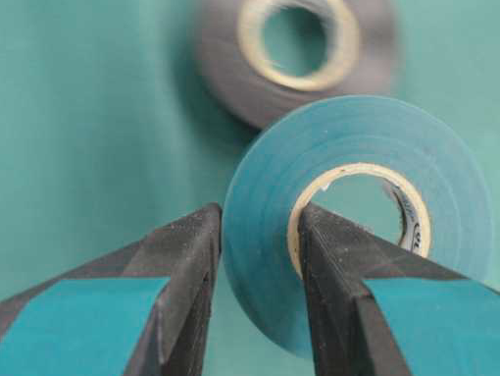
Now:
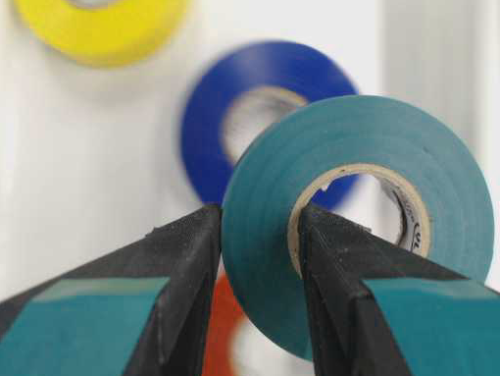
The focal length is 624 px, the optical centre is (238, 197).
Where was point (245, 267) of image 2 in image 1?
moved
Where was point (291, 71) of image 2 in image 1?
out of view
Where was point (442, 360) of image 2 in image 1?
on the gripper
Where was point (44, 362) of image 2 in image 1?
on the gripper
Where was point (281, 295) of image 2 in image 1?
moved
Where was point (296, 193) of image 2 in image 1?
moved
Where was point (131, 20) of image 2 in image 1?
out of view
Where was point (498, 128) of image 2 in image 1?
out of view
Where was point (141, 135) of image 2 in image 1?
out of view
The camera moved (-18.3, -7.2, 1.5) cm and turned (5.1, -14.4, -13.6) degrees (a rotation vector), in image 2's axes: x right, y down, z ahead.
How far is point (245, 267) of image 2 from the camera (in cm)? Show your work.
In image 1: it moved, so can't triangulate
Depth by eye ≈ 14.6 cm
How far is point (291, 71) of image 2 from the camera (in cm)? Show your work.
In image 1: out of view, so can't triangulate
Depth by eye ≈ 23.7 cm
